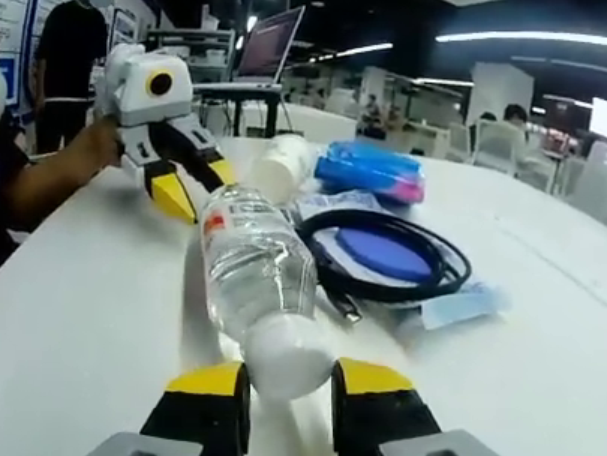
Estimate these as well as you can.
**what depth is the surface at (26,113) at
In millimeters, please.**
1438 millimeters

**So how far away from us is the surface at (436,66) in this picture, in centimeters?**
453.2 centimeters

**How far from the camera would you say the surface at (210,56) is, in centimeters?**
423.2 centimeters

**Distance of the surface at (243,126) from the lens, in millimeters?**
1847 millimeters

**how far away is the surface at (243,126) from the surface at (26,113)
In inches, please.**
61.6 inches

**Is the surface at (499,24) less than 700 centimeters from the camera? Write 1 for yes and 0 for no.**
1

